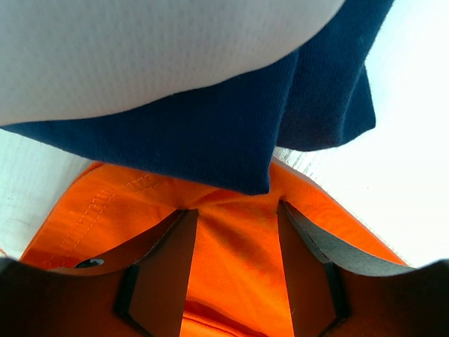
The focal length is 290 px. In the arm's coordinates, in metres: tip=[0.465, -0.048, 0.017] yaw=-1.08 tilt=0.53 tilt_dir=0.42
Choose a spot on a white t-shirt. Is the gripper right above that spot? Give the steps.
White t-shirt: pixel (148, 43)
Spot straight below the gripper: (236, 207)
Offset right in the picture: about -0.013 m
Offset up in the picture: about 0.071 m
Picture right, in the arm's axes = (cos(yaw), sin(yaw)) = (cos(-1.08), sin(-1.08)) = (0.471, -0.882)
Picture up, in the arm's axes = (-sin(yaw), cos(yaw)) = (0.882, 0.471)
Move = offset right * picture right + offset up * picture up = -0.013 * (0.471, -0.882) + 0.071 * (0.882, 0.471) = (0.056, 0.045) m
Target = tip + move = (0.465, -0.048) + (0.056, 0.045) = (0.521, -0.003) m
Length of the move = sqrt(0.056^2 + 0.045^2) = 0.072 m
Lined up (within 0.02 m)? 0.072 >= 0.02, so no
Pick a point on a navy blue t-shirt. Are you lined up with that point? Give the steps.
Navy blue t-shirt: pixel (223, 132)
Spot straight below the gripper: (236, 207)
Offset right in the picture: about -0.005 m
Offset up in the picture: about 0.052 m
Picture right, in the arm's axes = (cos(yaw), sin(yaw)) = (cos(-1.08), sin(-1.08)) = (0.471, -0.882)
Picture up, in the arm's axes = (-sin(yaw), cos(yaw)) = (0.882, 0.471)
Move = offset right * picture right + offset up * picture up = -0.005 * (0.471, -0.882) + 0.052 * (0.882, 0.471) = (0.044, 0.029) m
Target = tip + move = (0.465, -0.048) + (0.044, 0.029) = (0.509, -0.019) m
Length of the move = sqrt(0.044^2 + 0.029^2) = 0.053 m
Lined up (within 0.02 m)? 0.053 >= 0.02, so no
